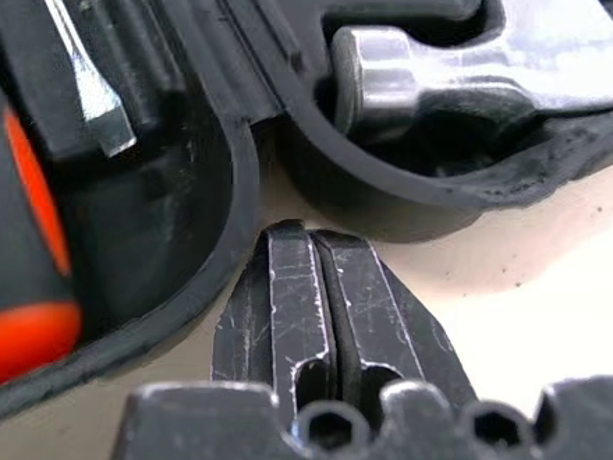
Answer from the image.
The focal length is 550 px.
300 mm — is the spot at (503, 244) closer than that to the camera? Yes.
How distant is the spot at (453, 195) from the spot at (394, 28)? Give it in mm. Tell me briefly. Best guess: 39 mm.
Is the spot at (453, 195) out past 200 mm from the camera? No.
